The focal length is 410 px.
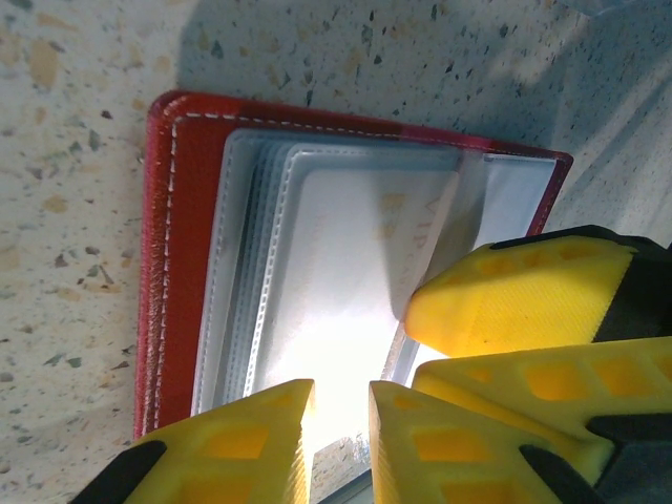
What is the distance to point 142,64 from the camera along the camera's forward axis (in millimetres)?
61

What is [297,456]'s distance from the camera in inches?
2.55

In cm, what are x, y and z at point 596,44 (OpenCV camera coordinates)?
(9.6, -7.6, 14.9)

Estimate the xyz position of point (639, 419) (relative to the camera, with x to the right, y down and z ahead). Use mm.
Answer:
(51, 28, 68)

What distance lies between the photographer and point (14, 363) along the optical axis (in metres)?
0.068

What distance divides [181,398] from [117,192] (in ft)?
0.149

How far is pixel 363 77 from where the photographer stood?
0.088m

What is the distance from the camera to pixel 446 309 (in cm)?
12.2

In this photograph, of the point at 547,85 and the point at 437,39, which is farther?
the point at 547,85

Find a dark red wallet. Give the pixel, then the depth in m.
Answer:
(173, 263), 0.071 m

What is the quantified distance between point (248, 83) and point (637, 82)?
206mm

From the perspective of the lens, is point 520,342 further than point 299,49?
Yes

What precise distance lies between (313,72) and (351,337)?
0.066m

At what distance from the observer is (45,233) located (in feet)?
0.206

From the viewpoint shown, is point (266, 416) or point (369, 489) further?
point (369, 489)

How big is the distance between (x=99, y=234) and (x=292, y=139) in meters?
0.037

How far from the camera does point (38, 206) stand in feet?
0.198

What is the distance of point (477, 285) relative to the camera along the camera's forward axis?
118 millimetres
